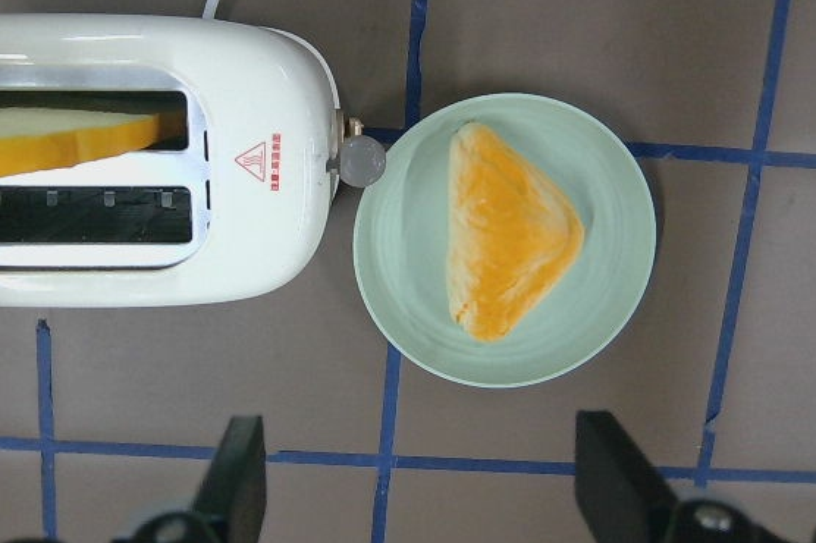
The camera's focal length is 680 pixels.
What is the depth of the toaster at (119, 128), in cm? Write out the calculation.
Physical span ≈ 12.8 cm
Edges: (119, 16), (119, 305)
Span in the image = 305 − 16 = 289 px
Depth = focal length × physical span / span in the image = 680 × 12.8 / 289 = 30.1 cm
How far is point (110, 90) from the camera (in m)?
0.29
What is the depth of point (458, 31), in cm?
44.1
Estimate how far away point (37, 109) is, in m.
0.29
